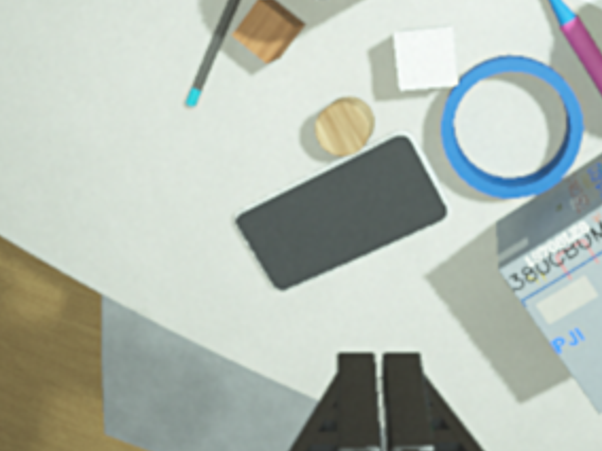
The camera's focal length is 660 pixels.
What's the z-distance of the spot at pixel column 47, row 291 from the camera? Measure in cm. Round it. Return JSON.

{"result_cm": 143}

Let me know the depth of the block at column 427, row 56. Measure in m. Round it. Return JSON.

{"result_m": 0.39}

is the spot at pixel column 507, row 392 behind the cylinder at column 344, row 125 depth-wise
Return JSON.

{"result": true}

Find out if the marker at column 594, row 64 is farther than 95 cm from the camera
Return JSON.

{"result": false}

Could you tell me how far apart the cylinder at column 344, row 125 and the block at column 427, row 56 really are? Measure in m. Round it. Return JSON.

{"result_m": 0.07}

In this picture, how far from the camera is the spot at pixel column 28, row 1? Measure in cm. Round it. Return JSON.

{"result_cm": 48}

